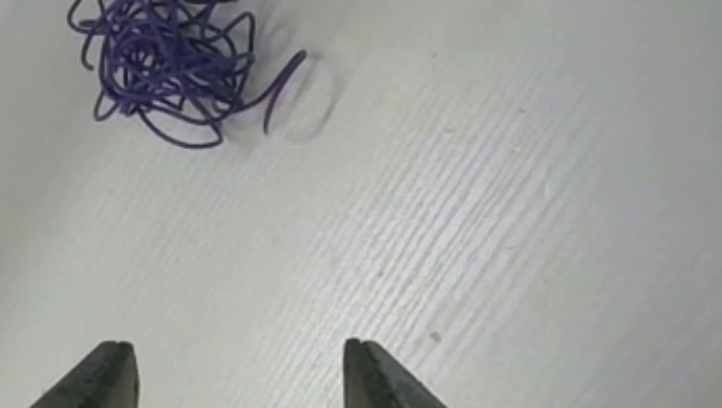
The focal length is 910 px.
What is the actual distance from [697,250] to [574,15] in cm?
7.9

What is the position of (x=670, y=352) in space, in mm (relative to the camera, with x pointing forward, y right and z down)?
(273, 88, 43)

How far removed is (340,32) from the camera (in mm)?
318

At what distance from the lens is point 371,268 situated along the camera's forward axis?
0.308 m

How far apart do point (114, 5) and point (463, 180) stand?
15.4 centimetres

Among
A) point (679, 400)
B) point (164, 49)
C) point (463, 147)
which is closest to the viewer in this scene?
point (679, 400)

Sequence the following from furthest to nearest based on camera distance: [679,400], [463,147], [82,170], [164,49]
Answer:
[82,170] > [164,49] > [463,147] > [679,400]

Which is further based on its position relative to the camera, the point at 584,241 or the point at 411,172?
the point at 411,172

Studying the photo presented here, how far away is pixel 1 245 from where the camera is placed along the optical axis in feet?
1.209

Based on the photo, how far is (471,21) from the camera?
301mm

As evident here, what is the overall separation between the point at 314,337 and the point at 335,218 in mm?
42

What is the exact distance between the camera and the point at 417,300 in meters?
0.301

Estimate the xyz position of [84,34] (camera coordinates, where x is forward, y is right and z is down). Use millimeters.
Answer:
(359, -112, -69)

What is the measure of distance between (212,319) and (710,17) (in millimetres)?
188

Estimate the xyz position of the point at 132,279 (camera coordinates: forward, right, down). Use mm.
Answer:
(343, -89, 29)

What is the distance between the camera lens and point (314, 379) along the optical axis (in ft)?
1.024

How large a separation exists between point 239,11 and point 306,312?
0.371 feet

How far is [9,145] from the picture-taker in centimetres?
37.1

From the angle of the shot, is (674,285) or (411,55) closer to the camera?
(674,285)

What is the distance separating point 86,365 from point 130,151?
0.233 metres

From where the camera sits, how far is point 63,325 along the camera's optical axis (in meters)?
0.354

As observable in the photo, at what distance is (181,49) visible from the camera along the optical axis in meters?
0.330
